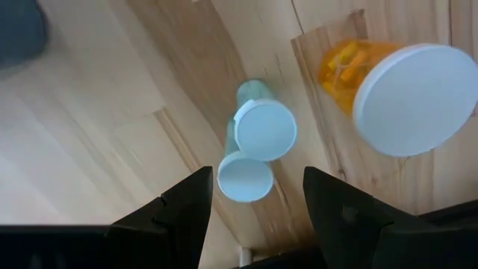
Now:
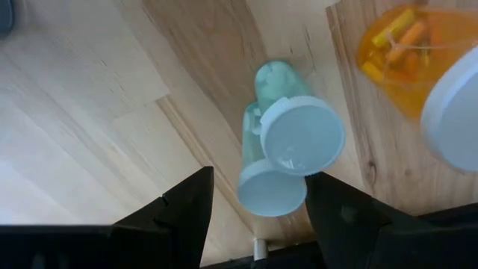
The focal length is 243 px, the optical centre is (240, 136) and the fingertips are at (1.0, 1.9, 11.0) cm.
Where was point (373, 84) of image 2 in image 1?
[332, 99]
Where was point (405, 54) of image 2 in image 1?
[354, 75]
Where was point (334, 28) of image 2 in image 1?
[299, 56]
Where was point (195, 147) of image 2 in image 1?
[186, 155]
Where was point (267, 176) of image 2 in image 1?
[241, 163]
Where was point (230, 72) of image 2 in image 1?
[216, 89]
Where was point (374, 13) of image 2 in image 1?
[328, 45]
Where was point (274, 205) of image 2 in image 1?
[249, 190]
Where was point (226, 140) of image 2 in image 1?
[213, 148]
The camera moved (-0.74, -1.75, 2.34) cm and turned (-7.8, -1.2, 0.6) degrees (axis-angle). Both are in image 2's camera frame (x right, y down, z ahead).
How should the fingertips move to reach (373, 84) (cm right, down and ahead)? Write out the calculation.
In image 1: (332, 99)
Lens distortion: small
Without the rotation = (332, 99) rotated by (7.8, 1.2, -0.6) degrees = (340, 63)
Shift in x = 340 − 373 = -33 px
Pixels from centre = 340 − 240 = 100 px
Depth = (focal length × move right − pixels from centre × move ahead) / shift = (243 × (-0.74) − 100 × 2.34) / (-33) = (-179.82 − 234) / (-33) = -413.82 / (-33) = 12.5 cm
Right of the camera = (x − centre x) × depth / focal length = (373 − 240) × 12.5 / 243 = 6.8 cm
Down from the camera = (y − centre y) × depth / focal length = (84 − 136) × 12.5 / 243 = -2.7 cm
Offset = (right, down, depth) − fingertips = (6.8, -2.7, 12.5) − (1.0, 1.9, 11.0) = (5.8, -4.6, 1.5) cm
Between the fingers? no
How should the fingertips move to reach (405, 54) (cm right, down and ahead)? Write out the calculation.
In image 1: (354, 75)
Lens distortion: small
Without the rotation = (354, 75) rotated by (7.8, 1.2, -0.6) degrees = (365, 36)
Shift in x = 365 − 405 = -40 px
Pixels from centre = 365 − 240 = 125 px
Depth = (focal length × move right − pixels from centre × move ahead) / shift = (243 × (-0.74) − 125 × 2.34) / (-40) = (-179.82 − 292.5) / (-40) = -472.32 / (-40) = 11.8 cm
Right of the camera = (x − centre x) × depth / focal length = (405 − 240) × 11.8 / 243 = 8.0 cm
Down from the camera = (y − centre y) × depth / focal length = (54 − 136) × 11.8 / 243 = -4.0 cm
Offset = (right, down, depth) − fingertips = (8.0, -4.0, 11.8) − (1.0, 1.9, 11.0) = (7.0, -5.9, 0.8) cm
Between the fingers? no
